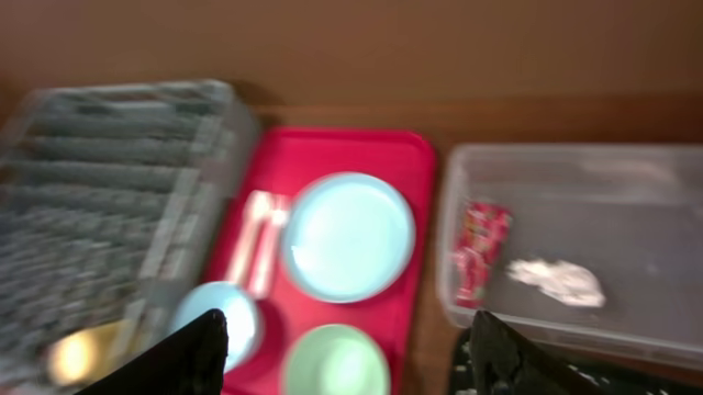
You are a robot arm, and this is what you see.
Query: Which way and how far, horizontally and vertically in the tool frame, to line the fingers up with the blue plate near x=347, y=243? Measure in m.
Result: left: 0.003 m, down: 0.196 m
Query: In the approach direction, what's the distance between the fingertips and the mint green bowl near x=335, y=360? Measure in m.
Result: 0.244 m
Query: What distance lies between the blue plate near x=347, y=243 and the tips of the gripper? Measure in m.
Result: 0.407 m
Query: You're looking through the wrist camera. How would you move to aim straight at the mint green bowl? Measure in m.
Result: left: 0.017 m, down: 0.296 m
